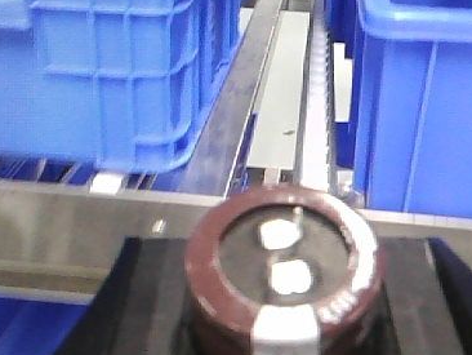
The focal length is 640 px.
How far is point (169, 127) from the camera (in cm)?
48.8
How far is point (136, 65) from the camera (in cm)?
45.8
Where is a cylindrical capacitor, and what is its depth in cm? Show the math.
Pixel: (283, 267)
Edge pixels: (194, 313), (374, 313)
Size in the image = 374 - 194 = 180 px
Actual size ≈ 2.5 cm
Depth = focal length · actual size / size in the image = 640 · 2.5 / 180 = 8.9 cm
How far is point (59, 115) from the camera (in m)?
0.48
